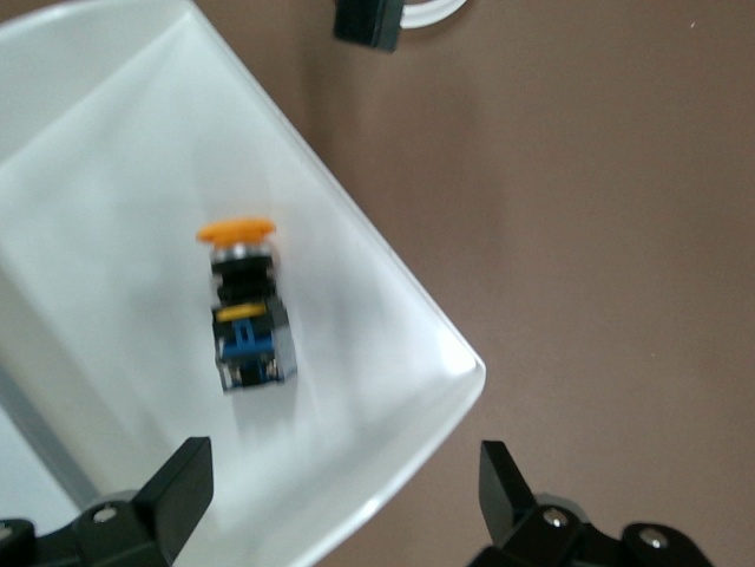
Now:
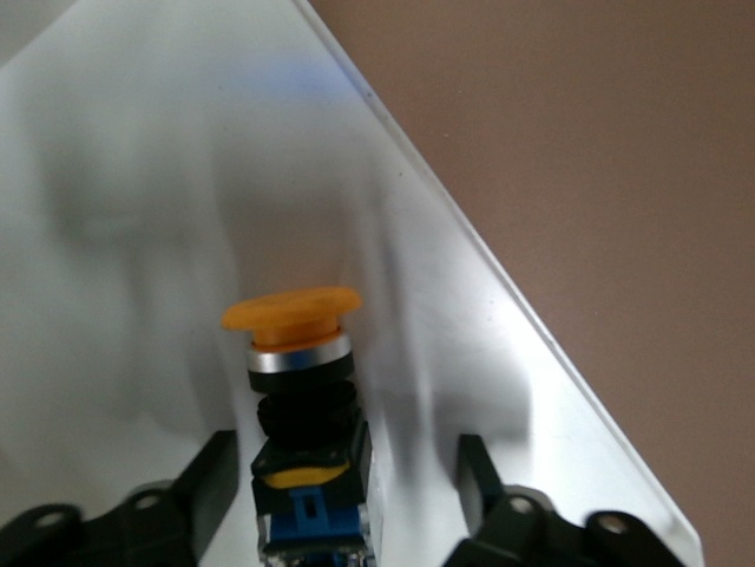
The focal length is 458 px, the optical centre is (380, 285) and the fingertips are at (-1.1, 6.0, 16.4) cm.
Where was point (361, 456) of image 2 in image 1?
[274, 309]
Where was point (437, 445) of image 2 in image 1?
[329, 329]
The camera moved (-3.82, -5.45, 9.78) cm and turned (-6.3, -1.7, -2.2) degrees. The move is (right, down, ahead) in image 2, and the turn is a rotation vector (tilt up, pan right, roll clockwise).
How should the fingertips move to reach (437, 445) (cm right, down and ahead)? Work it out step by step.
Match in image 1: (329, 329)
Lens distortion: small
Without the rotation = (329, 329) rotated by (6.3, 1.7, 2.2) degrees = (342, 277)
Parallax in y = 277 − 445 = -168 px
Pixels from centre = 277 − 285 = -8 px
Depth = (focal length × move down − pixels from centre × move ahead) / parallax = (458 × (-5.45) − (-8) × 9.78) / (-168) = (-2496.1 − (-78.24)) / (-168) = -2417.86 / (-168) = 14.4 cm
Right of the camera = (x − centre x) × depth / focal length = (437 − 380) × 14.4 / 458 = 1.8 cm
Down from the camera = (y − centre y) × depth / focal length = (445 − 285) × 14.4 / 458 = 5.0 cm
From the fingertips = (right, down, depth) − fingertips = (1.8, 5.0, 14.4) − (-1.1, 6.0, 16.4) = (2.9, -1.0, -2.0) cm
Between the fingers? maybe
